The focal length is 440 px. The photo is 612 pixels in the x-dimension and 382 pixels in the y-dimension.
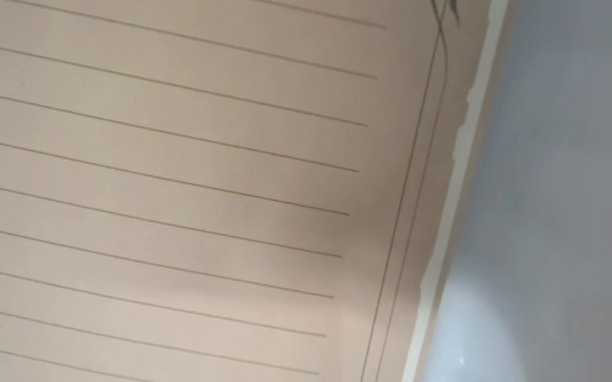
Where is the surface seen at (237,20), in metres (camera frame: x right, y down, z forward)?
(-0.017, -0.041, 0.117)

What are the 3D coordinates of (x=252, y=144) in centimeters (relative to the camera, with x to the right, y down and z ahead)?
(-1.4, -1.2, 12.2)

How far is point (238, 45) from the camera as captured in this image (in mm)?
118

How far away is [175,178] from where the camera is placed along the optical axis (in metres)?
0.125

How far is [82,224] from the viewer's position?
0.130 m

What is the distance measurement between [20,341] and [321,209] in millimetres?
99

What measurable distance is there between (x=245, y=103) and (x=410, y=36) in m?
0.046

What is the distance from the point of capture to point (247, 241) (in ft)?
0.416

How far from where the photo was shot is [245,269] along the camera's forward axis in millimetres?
128

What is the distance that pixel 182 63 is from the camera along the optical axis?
0.120m

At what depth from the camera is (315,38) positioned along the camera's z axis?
0.116 metres

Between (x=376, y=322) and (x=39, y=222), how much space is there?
100mm

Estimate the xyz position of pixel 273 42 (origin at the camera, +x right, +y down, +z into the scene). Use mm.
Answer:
(-8, -36, 117)

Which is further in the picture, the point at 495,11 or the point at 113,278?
the point at 113,278

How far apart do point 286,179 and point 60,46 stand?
2.65 inches

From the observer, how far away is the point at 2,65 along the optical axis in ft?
0.407

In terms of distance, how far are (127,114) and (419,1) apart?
8.2 centimetres

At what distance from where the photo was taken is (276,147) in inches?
4.79

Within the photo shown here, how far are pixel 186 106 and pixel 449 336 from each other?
95mm
